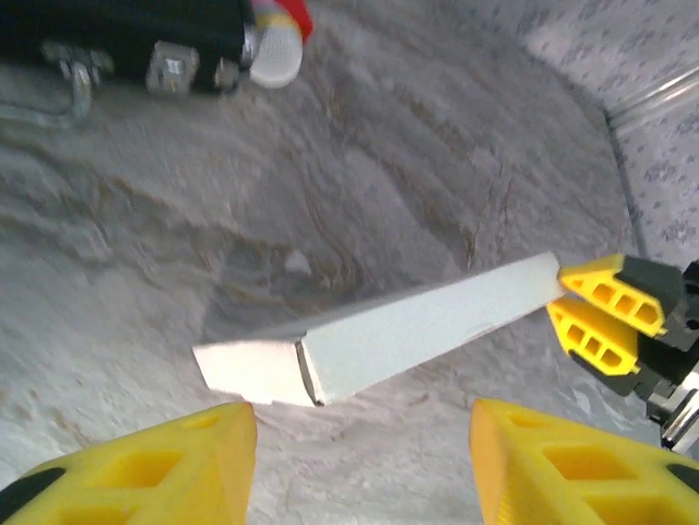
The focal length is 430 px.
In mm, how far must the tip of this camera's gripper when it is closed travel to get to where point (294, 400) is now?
89

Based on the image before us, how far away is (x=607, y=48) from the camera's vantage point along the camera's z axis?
0.674m

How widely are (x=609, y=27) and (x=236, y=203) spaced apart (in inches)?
25.72

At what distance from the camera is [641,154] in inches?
30.90

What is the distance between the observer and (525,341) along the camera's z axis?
446 mm

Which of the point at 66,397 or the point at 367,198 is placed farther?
the point at 367,198

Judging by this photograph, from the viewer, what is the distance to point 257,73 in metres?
0.329

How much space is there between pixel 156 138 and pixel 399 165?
0.718ft

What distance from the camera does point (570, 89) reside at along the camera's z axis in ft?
2.336

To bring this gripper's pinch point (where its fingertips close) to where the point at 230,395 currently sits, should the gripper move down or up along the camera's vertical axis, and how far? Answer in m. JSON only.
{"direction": "down", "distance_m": 0.047}

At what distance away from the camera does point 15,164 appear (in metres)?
0.239

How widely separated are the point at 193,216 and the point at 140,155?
0.051 metres

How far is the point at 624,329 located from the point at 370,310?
0.177 meters

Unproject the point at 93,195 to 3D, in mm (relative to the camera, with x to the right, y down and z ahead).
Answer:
(-158, -41, 257)

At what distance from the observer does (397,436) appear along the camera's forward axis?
32.6 cm

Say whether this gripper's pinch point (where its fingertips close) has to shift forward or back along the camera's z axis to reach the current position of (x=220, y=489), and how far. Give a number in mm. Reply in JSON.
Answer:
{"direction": "back", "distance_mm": 21}

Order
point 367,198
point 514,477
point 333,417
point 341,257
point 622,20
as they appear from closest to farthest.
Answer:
point 514,477 < point 333,417 < point 341,257 < point 367,198 < point 622,20

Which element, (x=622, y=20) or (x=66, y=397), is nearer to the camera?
(x=66, y=397)

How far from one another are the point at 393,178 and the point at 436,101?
139mm

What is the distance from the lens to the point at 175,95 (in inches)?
12.04

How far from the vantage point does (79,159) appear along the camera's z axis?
0.847 feet

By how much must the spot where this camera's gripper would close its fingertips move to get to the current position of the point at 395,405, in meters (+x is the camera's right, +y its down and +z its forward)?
(0.031, 0.076, 0.241)

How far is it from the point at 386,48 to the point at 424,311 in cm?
36.6

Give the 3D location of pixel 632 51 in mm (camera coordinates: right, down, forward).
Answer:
(448, -340, 683)

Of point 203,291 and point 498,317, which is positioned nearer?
point 498,317

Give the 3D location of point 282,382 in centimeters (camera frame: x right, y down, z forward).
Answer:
(-3.0, 4.9, 17.8)

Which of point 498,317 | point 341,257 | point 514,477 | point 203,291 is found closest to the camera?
point 514,477
